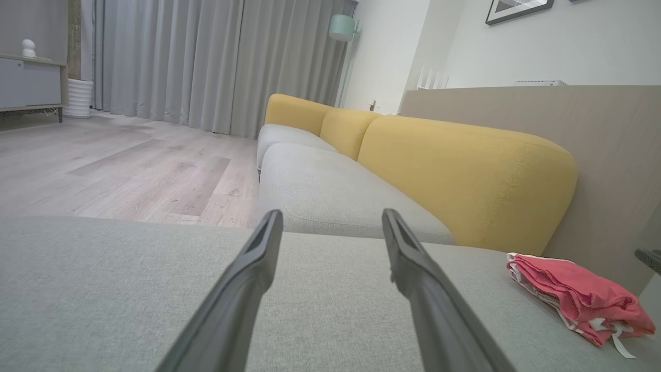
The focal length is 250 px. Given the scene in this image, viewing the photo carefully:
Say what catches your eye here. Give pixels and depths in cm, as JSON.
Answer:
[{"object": "yellow backrest", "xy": [464, 170], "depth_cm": 83.6}]

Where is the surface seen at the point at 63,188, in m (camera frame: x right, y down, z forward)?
(-1.210, -0.039, 1.091)

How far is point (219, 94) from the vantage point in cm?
315.7

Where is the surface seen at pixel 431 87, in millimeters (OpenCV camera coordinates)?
(739, -804, 1829)

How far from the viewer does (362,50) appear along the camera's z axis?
2812mm

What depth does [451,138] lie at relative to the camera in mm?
936

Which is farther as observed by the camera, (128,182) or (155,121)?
(155,121)

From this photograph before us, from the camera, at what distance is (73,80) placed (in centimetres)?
215.4

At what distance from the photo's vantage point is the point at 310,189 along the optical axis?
75.0 cm

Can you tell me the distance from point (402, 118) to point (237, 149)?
6.084 feet

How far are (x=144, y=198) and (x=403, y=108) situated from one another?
5.601 feet

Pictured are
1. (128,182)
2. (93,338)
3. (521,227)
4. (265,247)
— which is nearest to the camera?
(265,247)

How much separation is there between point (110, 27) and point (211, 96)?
1.229 m

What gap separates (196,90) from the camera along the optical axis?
3114 millimetres

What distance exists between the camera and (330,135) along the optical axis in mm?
2354

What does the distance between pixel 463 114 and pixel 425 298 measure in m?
1.453

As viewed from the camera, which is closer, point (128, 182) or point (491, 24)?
point (128, 182)

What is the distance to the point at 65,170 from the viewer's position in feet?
4.112
